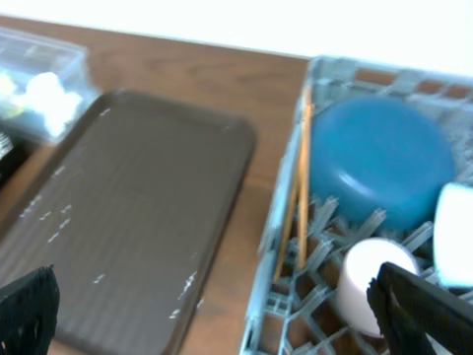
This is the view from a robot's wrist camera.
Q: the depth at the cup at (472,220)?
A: Approx. 32.2 cm.
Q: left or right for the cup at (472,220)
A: Right.
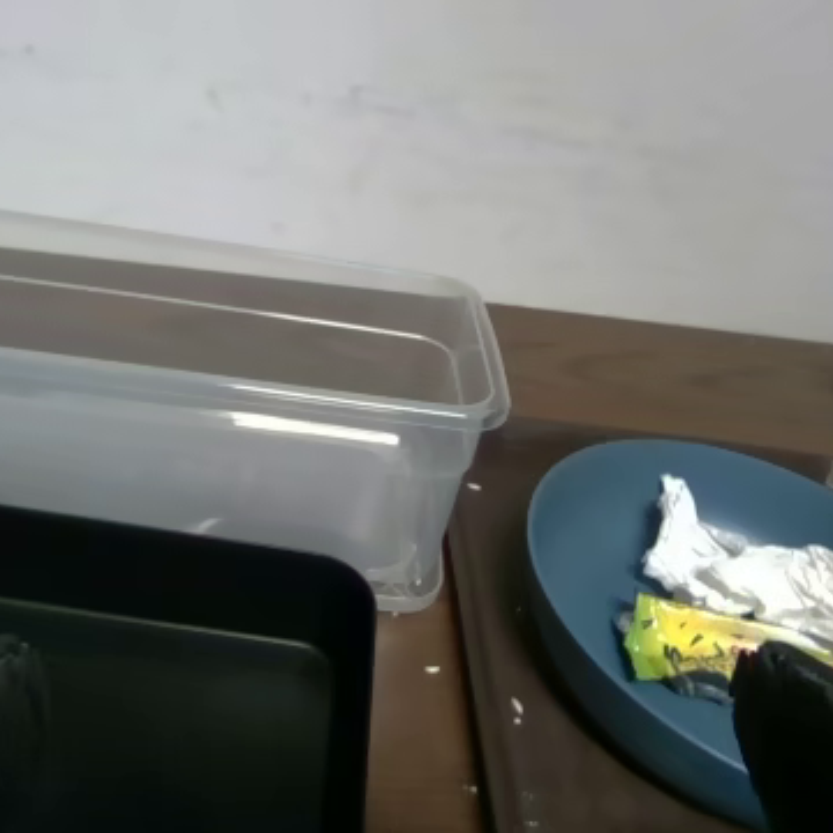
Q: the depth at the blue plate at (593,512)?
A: Approx. 36.6 cm.
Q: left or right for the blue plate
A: Right.
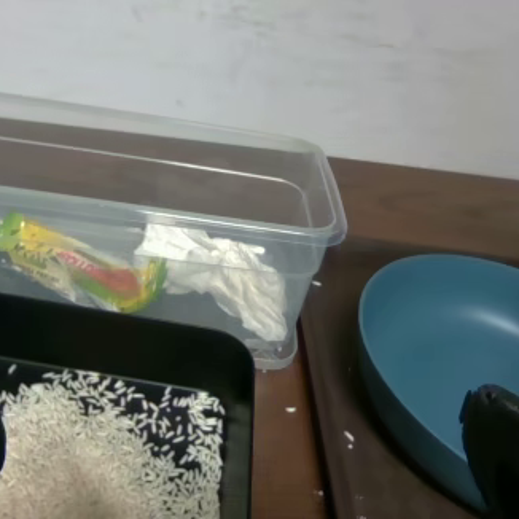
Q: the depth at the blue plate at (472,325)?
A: Approx. 37.9 cm.
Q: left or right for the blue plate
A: Right.
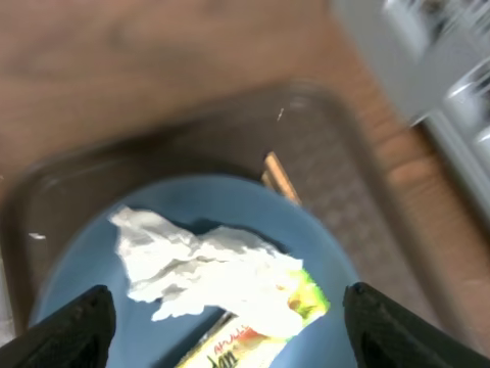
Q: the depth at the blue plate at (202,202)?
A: Approx. 23.8 cm.
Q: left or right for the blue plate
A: Left.
